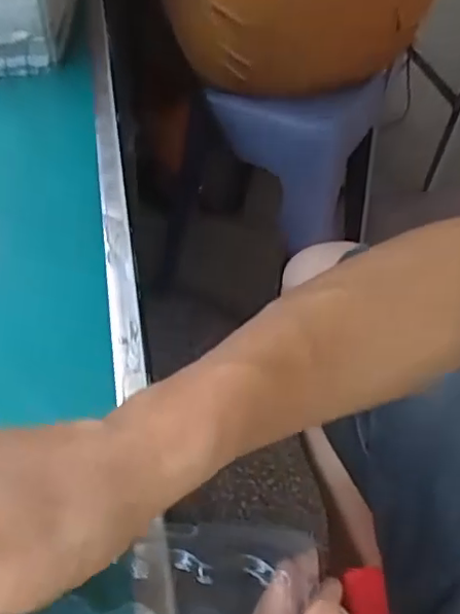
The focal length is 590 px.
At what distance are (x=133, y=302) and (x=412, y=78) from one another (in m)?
1.492

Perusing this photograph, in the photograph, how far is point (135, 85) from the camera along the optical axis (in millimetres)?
1300

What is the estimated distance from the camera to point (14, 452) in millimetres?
209

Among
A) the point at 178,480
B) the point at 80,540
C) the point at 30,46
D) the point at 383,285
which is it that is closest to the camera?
the point at 80,540

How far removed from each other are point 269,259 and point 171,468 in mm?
1152

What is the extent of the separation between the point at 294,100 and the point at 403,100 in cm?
68.4

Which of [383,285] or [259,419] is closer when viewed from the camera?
[259,419]

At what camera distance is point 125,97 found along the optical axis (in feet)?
4.318

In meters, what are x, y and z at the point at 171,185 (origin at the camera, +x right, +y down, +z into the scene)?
(-0.148, -0.277, 1.475)

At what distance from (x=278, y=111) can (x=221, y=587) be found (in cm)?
94.9

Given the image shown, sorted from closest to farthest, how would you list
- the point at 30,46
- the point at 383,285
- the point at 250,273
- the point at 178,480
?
the point at 178,480 → the point at 383,285 → the point at 30,46 → the point at 250,273

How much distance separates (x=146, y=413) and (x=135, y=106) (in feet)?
3.973

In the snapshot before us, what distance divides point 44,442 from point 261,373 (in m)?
0.096

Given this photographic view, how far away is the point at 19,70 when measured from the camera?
59.6 cm

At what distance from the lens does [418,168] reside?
1821 mm

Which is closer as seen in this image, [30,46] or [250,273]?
[30,46]

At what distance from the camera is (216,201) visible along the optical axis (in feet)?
4.956

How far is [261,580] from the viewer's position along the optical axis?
0.264m

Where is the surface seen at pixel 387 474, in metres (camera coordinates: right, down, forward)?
(0.135, 0.148, 0.517)

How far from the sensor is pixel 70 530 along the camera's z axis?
0.644 ft

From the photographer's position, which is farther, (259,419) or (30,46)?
(30,46)

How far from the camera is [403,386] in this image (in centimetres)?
33.5

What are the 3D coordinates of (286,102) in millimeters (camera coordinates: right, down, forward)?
(86, -334, 1106)
